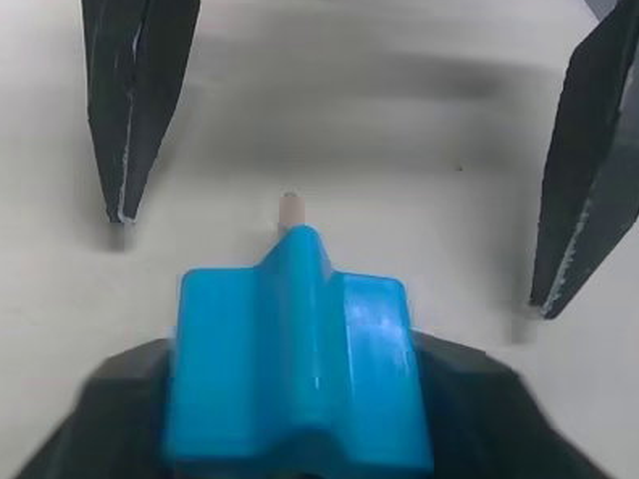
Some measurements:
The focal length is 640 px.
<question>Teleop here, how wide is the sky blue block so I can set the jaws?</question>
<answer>31 millimeters</answer>
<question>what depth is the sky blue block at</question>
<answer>73 millimeters</answer>
